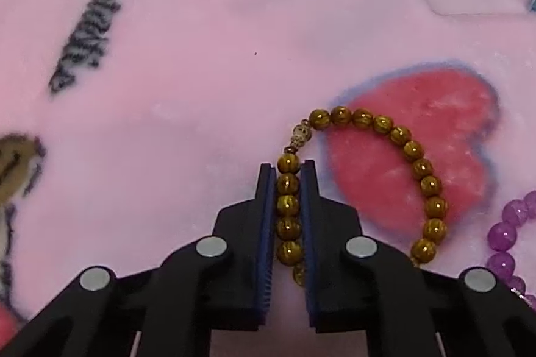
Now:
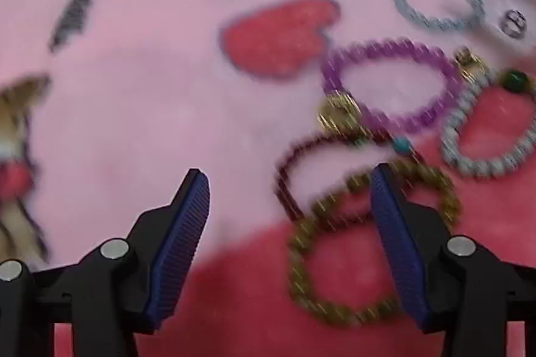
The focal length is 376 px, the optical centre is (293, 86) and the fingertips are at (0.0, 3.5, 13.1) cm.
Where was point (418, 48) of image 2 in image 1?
out of view
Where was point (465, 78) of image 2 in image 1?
out of view
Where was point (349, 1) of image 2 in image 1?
[507, 86]
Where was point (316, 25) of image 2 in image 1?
[470, 132]
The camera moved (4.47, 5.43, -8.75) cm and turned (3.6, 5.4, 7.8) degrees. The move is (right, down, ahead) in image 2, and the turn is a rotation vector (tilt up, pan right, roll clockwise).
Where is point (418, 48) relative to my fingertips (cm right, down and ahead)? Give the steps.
Same point in image 1: out of view, so can't triangulate
Depth ≈ 20.2 cm
Right of the camera ≈ 7.0 cm
Down from the camera ≈ -2.1 cm
From the fingertips = (right, down, depth) - fingertips = (7.0, -2.1, 20.2) - (0.0, 3.5, 13.1) = (7.0, -5.6, 7.1) cm
Between the fingers? no
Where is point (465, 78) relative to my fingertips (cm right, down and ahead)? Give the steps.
Same point in image 1: out of view, so can't triangulate
Depth ≈ 19.2 cm
Right of the camera ≈ 9.5 cm
Down from the camera ≈ -0.4 cm
From the fingertips = (right, down, depth) - fingertips = (9.5, -0.4, 19.2) - (0.0, 3.5, 13.1) = (9.5, -3.9, 6.1) cm
Between the fingers? no
